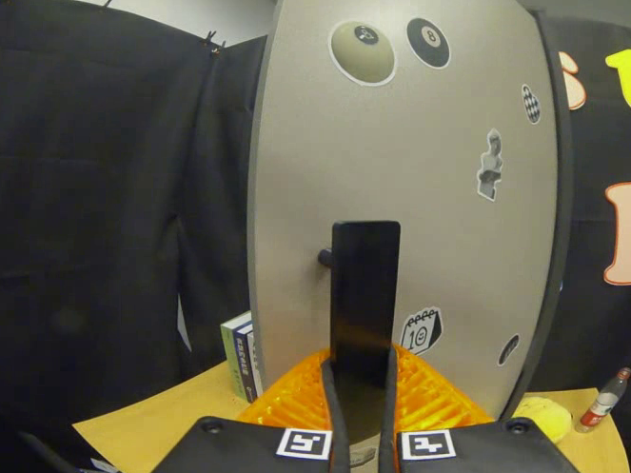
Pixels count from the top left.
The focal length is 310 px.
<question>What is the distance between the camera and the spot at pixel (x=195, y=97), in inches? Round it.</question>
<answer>36 in</answer>
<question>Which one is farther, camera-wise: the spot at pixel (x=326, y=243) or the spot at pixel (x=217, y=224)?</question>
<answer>the spot at pixel (x=217, y=224)</answer>
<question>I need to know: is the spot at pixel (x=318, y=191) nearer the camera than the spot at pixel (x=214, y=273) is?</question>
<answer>yes</answer>
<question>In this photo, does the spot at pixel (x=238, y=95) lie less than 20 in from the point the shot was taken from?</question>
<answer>no</answer>
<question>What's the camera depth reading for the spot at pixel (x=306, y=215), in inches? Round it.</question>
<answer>6 in</answer>
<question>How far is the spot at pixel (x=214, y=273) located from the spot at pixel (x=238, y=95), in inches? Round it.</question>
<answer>26 in</answer>
